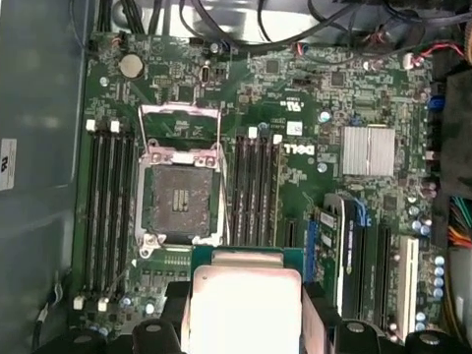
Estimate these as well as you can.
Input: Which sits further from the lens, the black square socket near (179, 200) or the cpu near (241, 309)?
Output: The black square socket is further.
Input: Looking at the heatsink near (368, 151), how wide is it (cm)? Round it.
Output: Probably around 5 centimetres.
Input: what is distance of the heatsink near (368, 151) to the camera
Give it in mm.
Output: It's 333 millimetres away.
